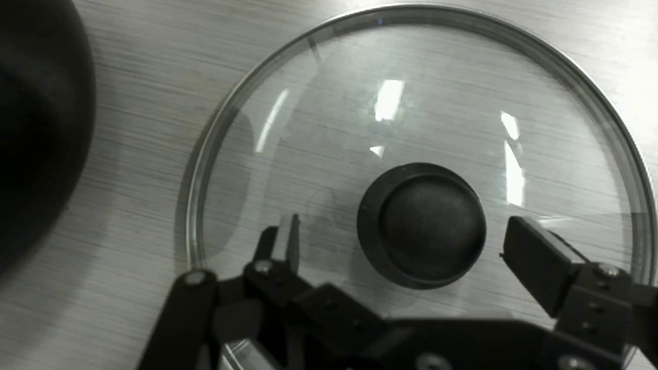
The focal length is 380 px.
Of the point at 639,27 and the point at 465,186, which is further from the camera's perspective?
the point at 639,27

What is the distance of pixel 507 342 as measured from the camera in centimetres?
8.9

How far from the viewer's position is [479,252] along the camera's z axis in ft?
0.547

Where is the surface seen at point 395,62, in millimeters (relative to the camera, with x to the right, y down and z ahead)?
(38, -74, 224)

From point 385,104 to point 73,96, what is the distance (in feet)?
0.547

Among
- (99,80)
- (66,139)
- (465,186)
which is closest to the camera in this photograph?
(465,186)

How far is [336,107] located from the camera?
0.224 m

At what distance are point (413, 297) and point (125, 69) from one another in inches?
8.71

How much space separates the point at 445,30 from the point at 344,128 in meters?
0.084

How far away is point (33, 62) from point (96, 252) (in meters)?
0.112

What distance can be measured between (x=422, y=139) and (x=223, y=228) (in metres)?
0.129

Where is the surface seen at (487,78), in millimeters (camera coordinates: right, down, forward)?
(92, -63, 221)

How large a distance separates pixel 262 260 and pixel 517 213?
0.160 metres

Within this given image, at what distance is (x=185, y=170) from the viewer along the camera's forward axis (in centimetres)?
22.8

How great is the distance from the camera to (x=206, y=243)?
0.732 feet

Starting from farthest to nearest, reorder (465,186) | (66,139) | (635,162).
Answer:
(635,162) → (66,139) → (465,186)

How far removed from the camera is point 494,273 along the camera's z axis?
0.699 feet

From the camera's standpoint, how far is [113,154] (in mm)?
231

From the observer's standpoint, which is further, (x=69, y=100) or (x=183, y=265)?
(x=183, y=265)

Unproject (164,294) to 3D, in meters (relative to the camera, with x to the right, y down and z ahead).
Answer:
(-0.098, 0.064, 0.223)

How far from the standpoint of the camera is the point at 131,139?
0.756 feet

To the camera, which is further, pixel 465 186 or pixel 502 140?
pixel 502 140

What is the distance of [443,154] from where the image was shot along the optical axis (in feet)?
0.718
